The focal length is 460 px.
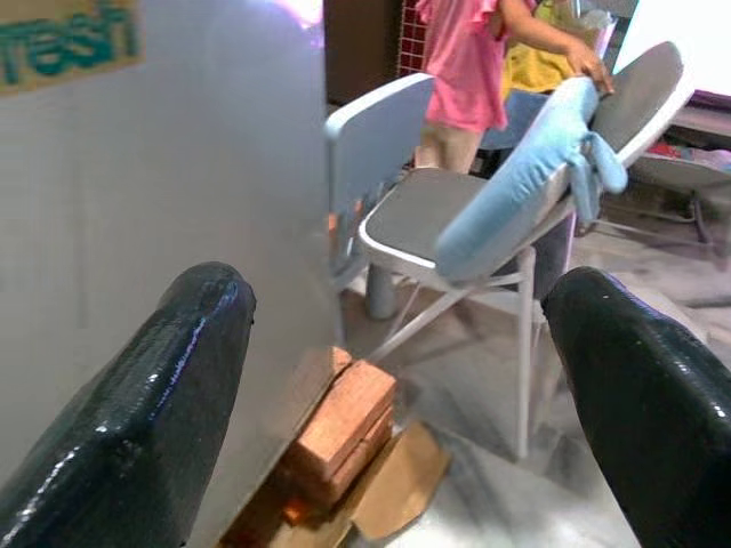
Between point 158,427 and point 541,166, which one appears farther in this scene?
point 541,166

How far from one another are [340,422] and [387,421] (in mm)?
144

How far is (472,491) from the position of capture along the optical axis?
895mm

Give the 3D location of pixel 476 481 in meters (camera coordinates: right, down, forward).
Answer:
(0.217, 0.417, 0.909)

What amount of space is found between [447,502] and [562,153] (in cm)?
66.6

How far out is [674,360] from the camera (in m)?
0.07

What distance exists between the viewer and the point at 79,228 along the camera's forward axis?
30.3 cm

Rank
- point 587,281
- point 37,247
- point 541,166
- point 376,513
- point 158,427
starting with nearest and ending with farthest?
point 158,427 < point 587,281 < point 37,247 < point 541,166 < point 376,513

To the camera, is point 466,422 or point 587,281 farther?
point 466,422

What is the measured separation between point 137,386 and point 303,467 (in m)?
0.80

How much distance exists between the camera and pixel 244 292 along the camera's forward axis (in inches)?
3.81

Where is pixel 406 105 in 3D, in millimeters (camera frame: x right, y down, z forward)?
(76, -310, 879)

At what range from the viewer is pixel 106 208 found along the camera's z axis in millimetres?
316

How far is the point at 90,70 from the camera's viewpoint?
0.907 ft

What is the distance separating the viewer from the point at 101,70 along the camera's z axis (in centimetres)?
28.2

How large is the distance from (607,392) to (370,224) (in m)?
0.80

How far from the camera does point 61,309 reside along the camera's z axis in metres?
0.31

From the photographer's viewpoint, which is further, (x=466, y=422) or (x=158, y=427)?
(x=466, y=422)

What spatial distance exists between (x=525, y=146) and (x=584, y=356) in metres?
0.60

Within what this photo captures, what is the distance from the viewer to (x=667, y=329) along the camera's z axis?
72 mm

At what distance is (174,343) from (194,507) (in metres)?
0.03

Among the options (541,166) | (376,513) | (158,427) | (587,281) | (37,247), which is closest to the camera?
(158,427)

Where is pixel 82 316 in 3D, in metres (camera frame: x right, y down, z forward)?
(-0.199, 0.034, 0.325)
